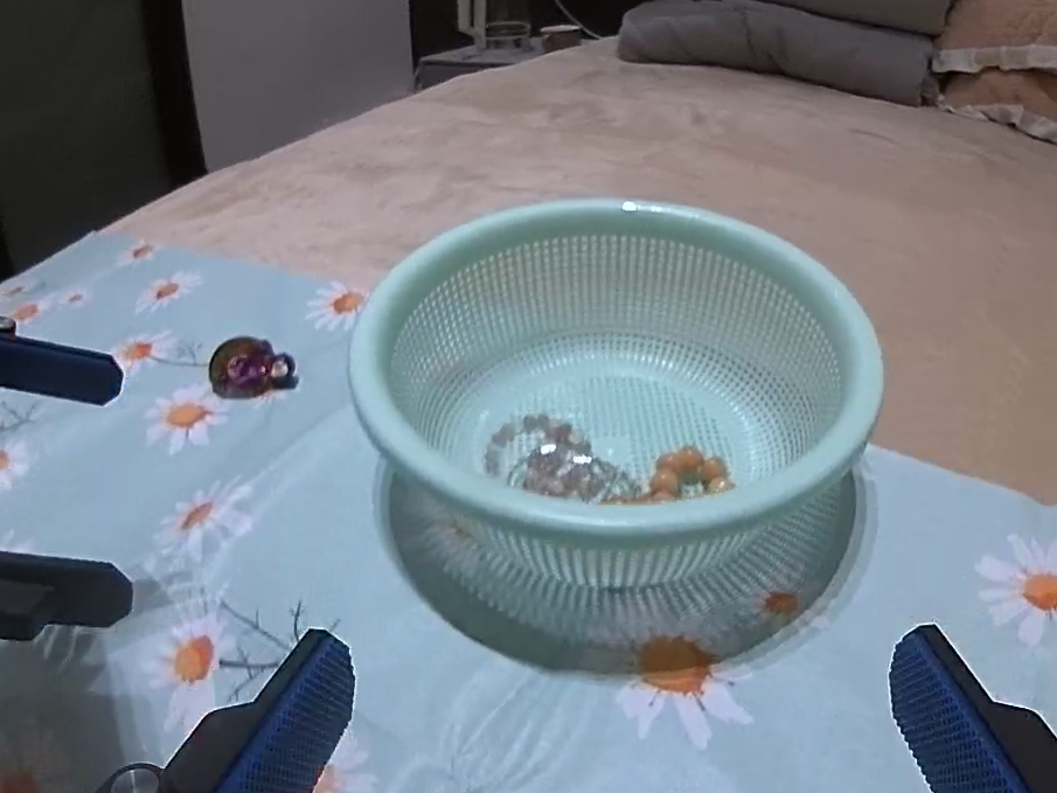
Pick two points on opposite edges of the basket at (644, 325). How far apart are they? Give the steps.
Physical size ≈ 18.8 cm
Opposite edges: (352, 394), (881, 394)
Size in the image = 881 − 352 = 529 px
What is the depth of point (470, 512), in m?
0.21
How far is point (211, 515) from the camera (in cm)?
28.2
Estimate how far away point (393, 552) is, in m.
0.28
